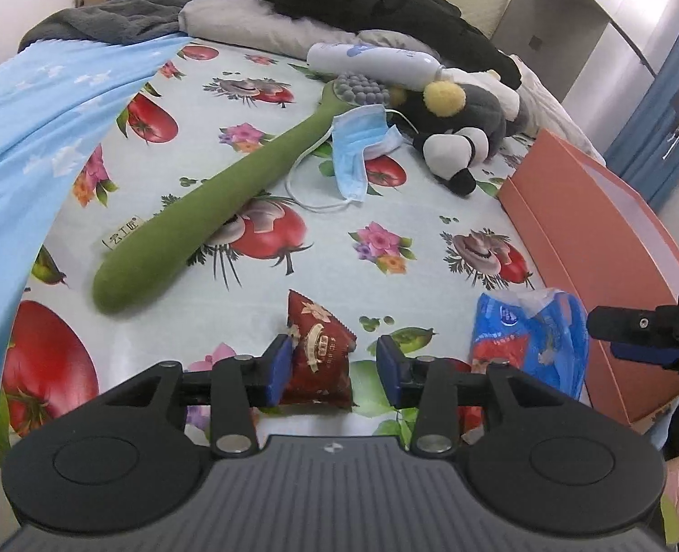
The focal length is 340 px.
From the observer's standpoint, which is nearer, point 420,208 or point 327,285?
point 327,285

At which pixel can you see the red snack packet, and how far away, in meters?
(319, 348), 0.150 meters

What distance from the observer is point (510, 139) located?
0.638m

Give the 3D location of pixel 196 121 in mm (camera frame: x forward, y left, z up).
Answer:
(309, 152, 162)

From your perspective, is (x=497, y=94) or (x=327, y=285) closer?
(x=327, y=285)

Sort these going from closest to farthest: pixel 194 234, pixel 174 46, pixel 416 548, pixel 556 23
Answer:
1. pixel 416 548
2. pixel 194 234
3. pixel 174 46
4. pixel 556 23

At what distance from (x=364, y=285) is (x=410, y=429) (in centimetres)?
10.7

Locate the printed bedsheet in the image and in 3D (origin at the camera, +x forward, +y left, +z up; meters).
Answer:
[336, 261], at (0.252, 0.002, 0.011)

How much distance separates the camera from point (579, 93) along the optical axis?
1.458 m

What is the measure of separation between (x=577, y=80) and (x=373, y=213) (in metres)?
2.094

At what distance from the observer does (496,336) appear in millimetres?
217

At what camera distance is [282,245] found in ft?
0.802

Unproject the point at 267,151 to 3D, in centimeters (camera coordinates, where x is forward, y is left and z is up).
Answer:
(27.1, 6.1, 10.6)

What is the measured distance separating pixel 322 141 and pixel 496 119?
0.901 ft

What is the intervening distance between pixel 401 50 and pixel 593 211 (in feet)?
1.056

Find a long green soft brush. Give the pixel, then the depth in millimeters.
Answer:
[218,206], 221 millimeters

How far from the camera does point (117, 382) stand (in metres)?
0.144

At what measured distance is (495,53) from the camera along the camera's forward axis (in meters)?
0.533

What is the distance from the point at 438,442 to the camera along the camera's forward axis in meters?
0.061

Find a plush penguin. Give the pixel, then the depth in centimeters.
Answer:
(467, 120), 39.2 centimeters

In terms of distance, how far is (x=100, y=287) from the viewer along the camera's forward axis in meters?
0.154

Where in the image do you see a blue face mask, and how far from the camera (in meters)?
(358, 146), 0.318 meters
